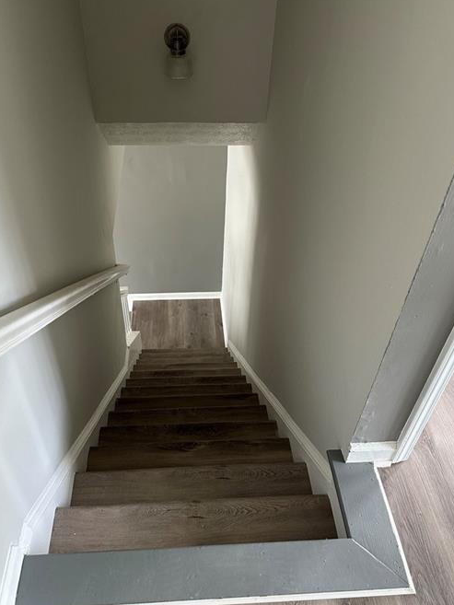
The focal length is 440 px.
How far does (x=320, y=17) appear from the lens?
1.50 meters

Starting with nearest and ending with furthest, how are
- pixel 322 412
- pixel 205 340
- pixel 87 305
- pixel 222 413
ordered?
pixel 322 412
pixel 87 305
pixel 222 413
pixel 205 340

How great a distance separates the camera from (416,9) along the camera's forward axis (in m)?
0.86

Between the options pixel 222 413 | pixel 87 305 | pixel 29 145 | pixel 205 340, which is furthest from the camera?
pixel 205 340

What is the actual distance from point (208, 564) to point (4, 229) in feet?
3.58

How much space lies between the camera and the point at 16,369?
120 cm

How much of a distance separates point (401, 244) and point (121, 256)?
16.8ft

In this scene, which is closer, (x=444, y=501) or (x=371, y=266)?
(x=371, y=266)

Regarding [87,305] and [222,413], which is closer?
[87,305]

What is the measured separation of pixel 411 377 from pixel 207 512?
32.0 inches

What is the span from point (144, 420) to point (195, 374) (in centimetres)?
132

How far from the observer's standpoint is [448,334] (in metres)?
1.10

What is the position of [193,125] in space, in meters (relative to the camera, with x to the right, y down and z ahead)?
(-0.20, -1.04, 2.58)

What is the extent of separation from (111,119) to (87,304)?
1091mm

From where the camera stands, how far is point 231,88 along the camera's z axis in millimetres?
2464

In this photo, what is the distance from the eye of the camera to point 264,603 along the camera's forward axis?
120cm

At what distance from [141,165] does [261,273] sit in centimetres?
275

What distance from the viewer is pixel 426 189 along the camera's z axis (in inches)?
34.0

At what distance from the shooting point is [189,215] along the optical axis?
545 cm

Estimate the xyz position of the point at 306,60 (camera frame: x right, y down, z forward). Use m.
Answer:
(0.31, -0.94, 1.70)

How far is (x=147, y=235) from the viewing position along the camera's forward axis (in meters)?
5.57

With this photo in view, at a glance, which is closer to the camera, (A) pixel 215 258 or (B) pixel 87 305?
(B) pixel 87 305

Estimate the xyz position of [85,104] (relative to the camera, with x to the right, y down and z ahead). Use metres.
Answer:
(-0.72, -1.00, 2.20)
